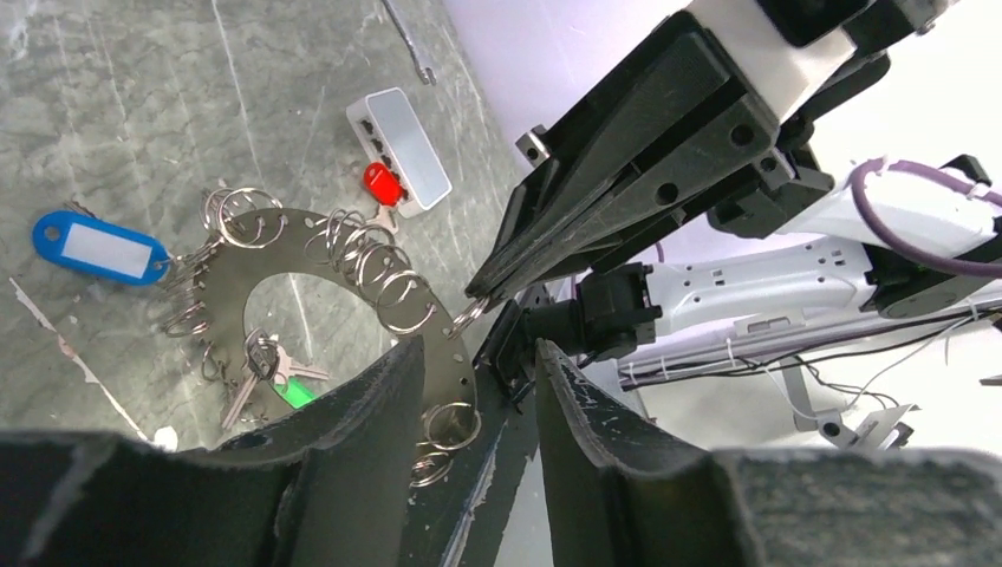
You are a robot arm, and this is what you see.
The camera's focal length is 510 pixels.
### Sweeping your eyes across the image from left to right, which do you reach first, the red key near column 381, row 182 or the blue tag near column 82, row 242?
the blue tag

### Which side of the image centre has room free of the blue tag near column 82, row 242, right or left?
right

